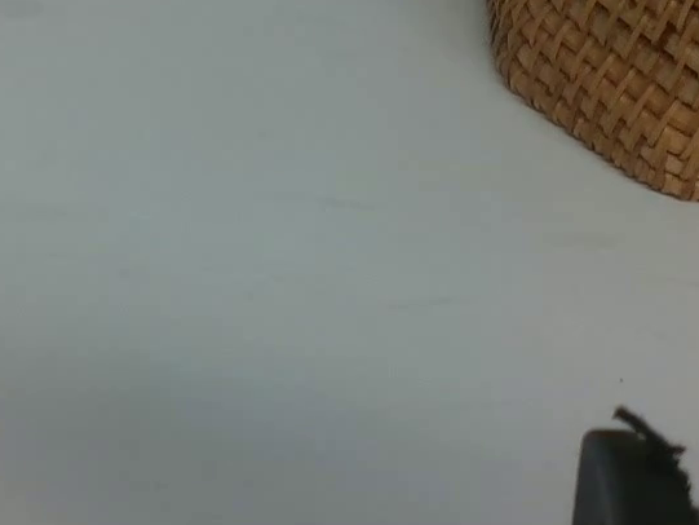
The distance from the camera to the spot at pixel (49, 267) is 26cm.
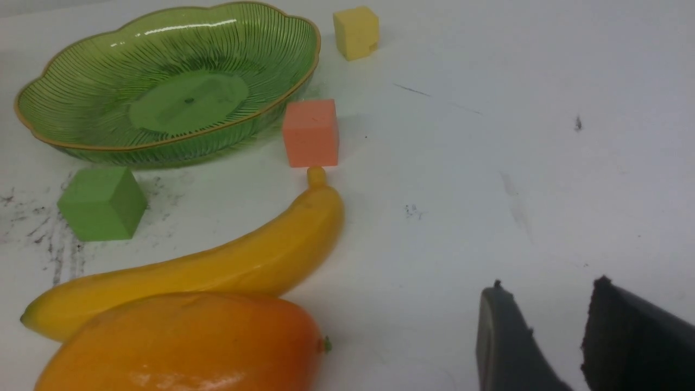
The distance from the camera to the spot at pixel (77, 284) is 26cm.
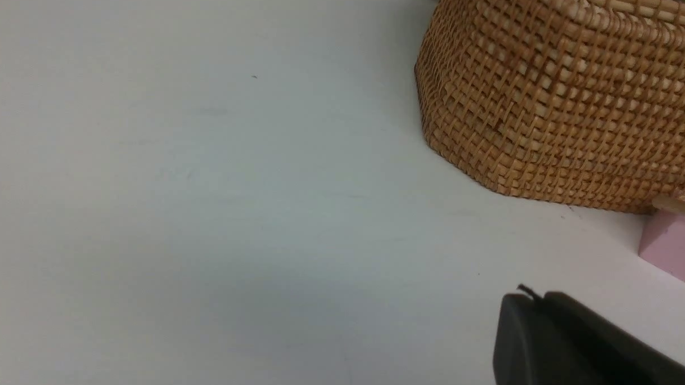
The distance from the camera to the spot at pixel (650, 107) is 28cm.
